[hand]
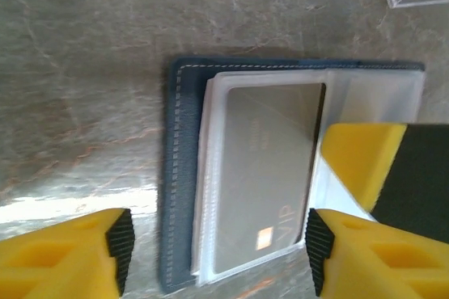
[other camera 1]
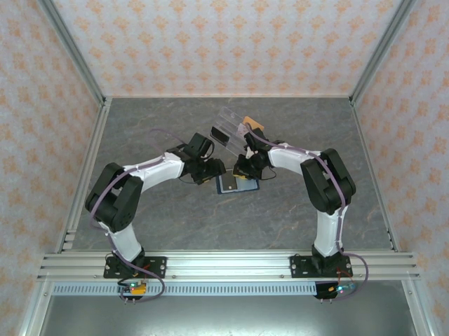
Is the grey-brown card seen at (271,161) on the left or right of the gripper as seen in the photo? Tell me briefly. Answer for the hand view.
Going by the photo, right.
